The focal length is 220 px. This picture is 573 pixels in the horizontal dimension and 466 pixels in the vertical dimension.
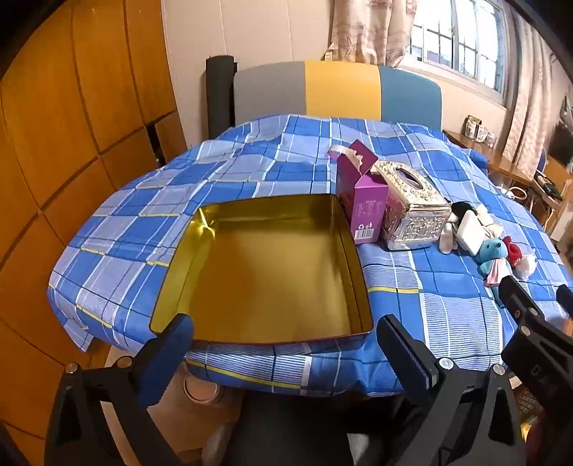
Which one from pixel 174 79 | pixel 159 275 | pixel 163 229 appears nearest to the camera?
pixel 159 275

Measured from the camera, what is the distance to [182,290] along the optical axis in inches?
12.99

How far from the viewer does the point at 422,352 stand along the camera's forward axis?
6.9 centimetres

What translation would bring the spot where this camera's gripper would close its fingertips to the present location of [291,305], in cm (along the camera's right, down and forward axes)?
(1.0, 4.3, 17.4)

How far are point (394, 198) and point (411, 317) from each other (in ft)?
0.603

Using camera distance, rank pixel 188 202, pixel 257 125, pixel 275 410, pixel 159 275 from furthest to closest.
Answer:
pixel 257 125 > pixel 188 202 > pixel 159 275 > pixel 275 410

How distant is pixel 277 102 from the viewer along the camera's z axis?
91.6cm

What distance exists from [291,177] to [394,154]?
44.7 centimetres

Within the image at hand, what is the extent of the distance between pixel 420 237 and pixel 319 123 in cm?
65.6

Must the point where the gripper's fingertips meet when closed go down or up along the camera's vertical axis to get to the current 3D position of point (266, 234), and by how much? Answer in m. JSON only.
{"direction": "up", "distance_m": 0.064}

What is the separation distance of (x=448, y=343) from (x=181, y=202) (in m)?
0.647

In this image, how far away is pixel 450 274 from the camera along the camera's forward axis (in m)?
0.310

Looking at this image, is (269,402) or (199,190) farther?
(199,190)

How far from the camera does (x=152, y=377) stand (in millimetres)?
62

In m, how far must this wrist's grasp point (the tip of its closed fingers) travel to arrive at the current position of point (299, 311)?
0.175

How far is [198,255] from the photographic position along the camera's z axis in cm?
39.2

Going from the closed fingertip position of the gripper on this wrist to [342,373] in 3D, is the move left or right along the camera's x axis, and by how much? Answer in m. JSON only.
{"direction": "right", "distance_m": 0.072}

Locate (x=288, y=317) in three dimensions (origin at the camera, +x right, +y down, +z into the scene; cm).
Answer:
(0.5, 9.1, 29.3)

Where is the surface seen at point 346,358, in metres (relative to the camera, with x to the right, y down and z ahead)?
(0.077, 0.133, 0.243)

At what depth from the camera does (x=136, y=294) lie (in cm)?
33.2

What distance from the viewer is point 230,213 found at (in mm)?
438

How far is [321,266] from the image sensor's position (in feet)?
1.135

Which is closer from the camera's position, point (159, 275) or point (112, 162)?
point (159, 275)

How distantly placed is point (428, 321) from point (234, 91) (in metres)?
1.237

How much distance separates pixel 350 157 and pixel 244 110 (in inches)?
36.06

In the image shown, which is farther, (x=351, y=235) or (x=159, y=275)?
(x=159, y=275)

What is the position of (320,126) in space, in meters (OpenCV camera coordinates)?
(0.139, -0.481, 0.750)
